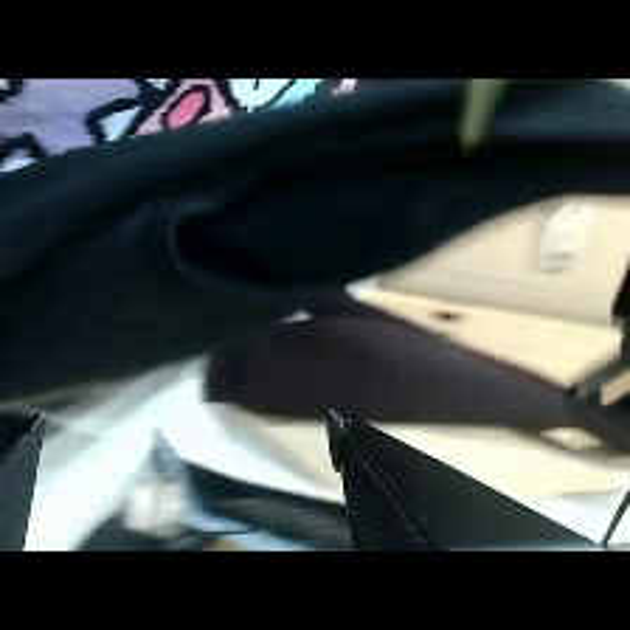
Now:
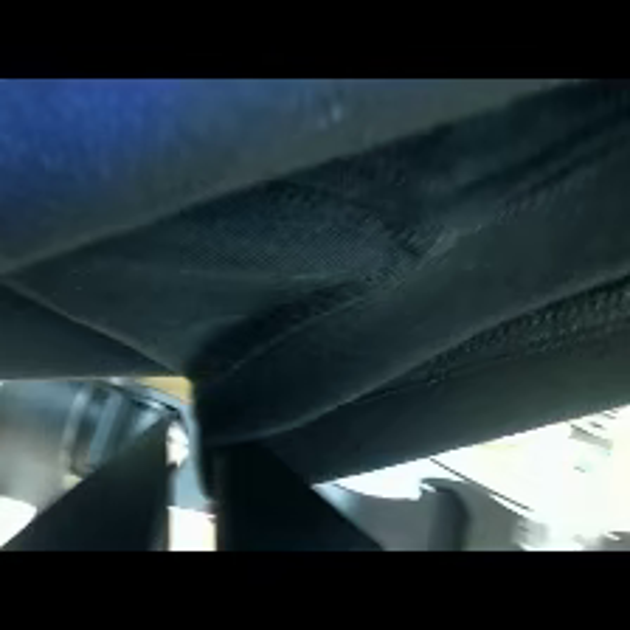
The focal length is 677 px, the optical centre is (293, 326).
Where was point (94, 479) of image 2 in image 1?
on the gripper
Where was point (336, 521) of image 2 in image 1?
on the gripper
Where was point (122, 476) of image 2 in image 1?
on the gripper
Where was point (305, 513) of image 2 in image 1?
on the gripper
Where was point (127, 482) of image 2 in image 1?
on the gripper
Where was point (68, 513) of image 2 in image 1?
on the gripper
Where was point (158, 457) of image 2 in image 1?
on the gripper
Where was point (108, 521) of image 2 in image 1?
on the gripper
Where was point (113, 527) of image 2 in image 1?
on the gripper
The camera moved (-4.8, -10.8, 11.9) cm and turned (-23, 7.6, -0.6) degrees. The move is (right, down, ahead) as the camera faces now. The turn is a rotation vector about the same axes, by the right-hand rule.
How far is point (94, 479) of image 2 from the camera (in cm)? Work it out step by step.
In image 1: it moves with the camera, so can't triangulate
Depth by eye ≈ 12.2 cm
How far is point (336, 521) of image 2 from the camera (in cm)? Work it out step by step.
In image 1: it moves with the camera, so can't triangulate
Depth by eye ≈ 10.7 cm
